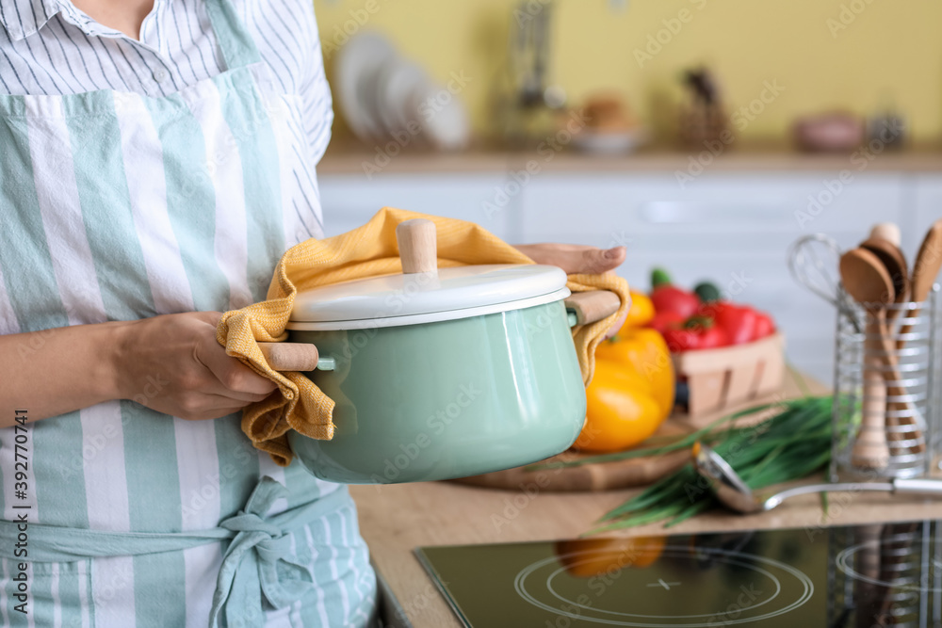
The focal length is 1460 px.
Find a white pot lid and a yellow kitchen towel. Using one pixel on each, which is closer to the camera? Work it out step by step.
White pot lid: pixel (427, 296), depth ≈ 109.1 cm
Yellow kitchen towel: pixel (346, 266), depth ≈ 124.3 cm
Compare the depths: 109.1 < 124.3
Answer: white pot lid
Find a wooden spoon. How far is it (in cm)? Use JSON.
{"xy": [873, 377], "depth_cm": 152.3}
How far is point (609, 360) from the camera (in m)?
1.697
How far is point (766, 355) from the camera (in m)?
1.827
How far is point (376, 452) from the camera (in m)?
1.118
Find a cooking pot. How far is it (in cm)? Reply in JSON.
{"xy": [441, 366], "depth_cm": 110.3}
